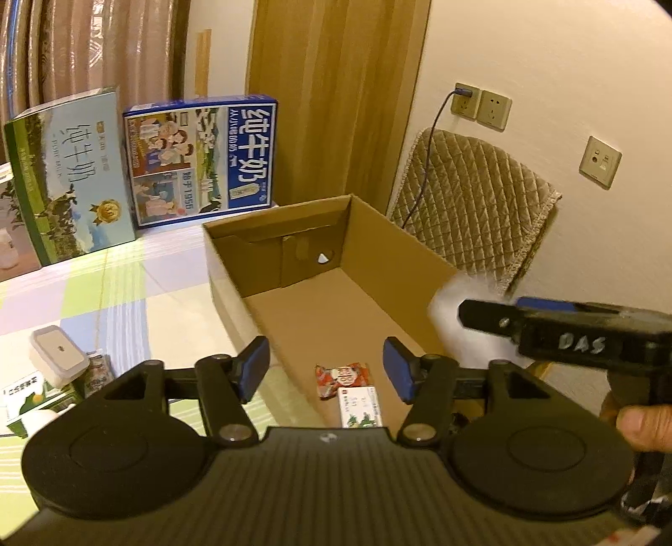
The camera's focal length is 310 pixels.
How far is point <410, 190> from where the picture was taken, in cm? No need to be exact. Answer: Around 83 cm
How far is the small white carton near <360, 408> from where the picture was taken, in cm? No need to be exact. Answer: Around 28 cm
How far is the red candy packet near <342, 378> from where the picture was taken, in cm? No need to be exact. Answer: Around 32 cm
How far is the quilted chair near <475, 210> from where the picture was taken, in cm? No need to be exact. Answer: Around 68 cm
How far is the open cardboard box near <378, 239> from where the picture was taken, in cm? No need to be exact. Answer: Around 41 cm
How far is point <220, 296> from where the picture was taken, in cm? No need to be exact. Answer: Around 32 cm
